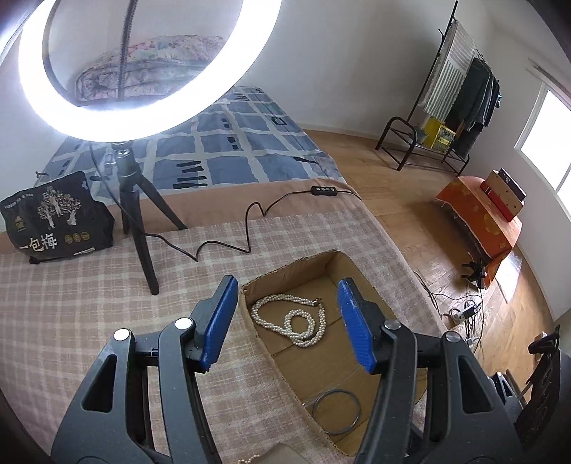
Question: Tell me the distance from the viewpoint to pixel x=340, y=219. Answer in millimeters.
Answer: approximately 473 mm

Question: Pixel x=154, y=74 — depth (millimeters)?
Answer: approximately 133 mm

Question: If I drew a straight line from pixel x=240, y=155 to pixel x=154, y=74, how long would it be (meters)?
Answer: approximately 0.463 m

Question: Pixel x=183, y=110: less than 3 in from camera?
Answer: no

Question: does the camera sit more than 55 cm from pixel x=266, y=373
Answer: no

